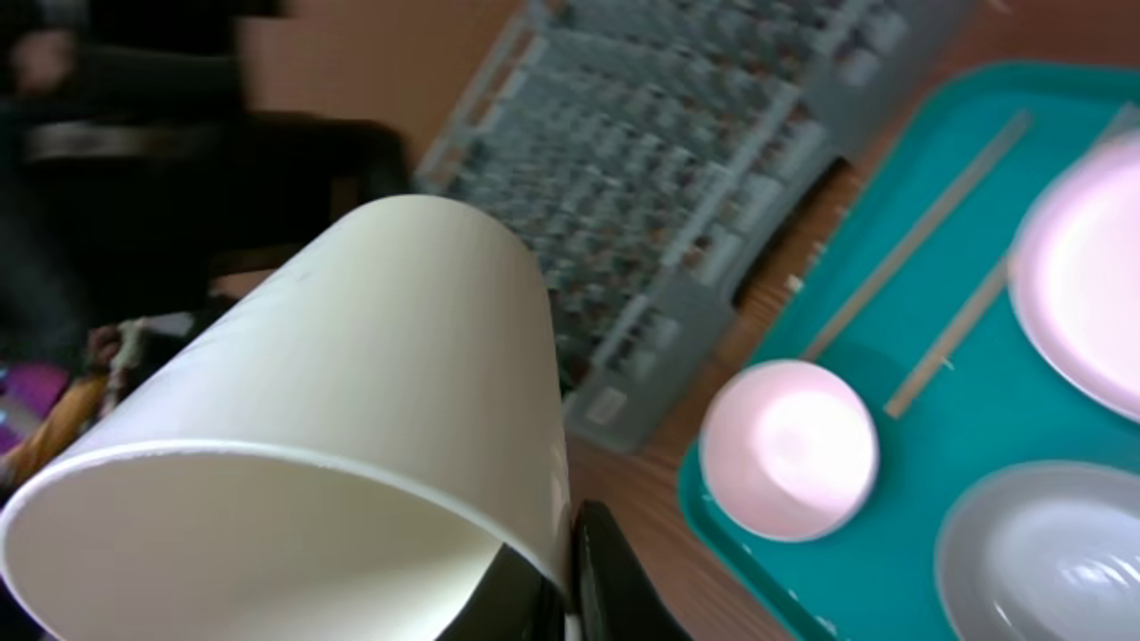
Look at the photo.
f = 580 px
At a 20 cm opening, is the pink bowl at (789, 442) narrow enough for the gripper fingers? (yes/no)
Yes.
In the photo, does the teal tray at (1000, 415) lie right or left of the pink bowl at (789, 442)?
right
